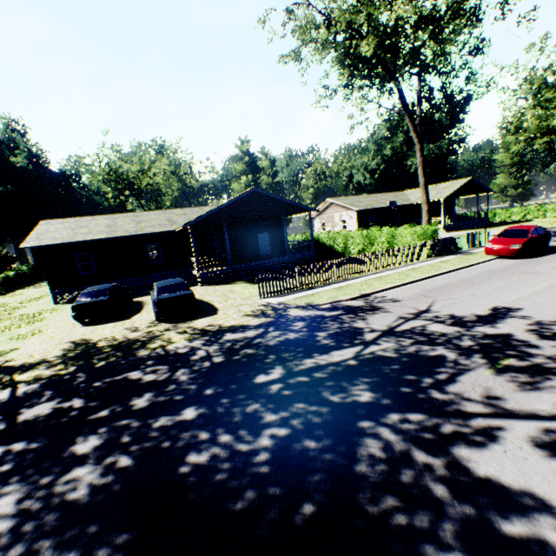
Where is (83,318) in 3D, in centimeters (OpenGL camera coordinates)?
(-962, -200, -1377)

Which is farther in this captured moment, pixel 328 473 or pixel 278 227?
pixel 278 227

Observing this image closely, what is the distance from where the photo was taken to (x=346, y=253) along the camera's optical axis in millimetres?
27047

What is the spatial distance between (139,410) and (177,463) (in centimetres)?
212

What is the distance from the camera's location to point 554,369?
5.62m

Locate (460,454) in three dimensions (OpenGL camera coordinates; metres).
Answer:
(2.62, -2.54, -4.00)

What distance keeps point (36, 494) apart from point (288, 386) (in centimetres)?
451

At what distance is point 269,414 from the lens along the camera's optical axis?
17.6ft

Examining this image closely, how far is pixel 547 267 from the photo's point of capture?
1335 centimetres

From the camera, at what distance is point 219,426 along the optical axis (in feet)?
17.2

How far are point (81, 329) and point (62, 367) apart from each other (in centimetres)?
497

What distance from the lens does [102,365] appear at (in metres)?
8.68

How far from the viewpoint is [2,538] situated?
12.0 ft

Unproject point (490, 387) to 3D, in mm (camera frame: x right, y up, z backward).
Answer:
(4089, -2099, -5352)

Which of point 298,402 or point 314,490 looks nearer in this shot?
point 314,490

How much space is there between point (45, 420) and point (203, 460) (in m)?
4.29

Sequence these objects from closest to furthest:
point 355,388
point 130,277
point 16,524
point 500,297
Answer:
point 16,524 < point 355,388 < point 500,297 < point 130,277

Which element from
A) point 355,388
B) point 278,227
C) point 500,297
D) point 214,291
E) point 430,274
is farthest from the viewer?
point 278,227

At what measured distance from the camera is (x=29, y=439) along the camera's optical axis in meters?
5.58

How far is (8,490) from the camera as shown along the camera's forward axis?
439 centimetres

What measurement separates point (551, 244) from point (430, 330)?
1815 centimetres

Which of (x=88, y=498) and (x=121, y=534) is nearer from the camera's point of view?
(x=121, y=534)

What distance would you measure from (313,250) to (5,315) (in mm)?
23133
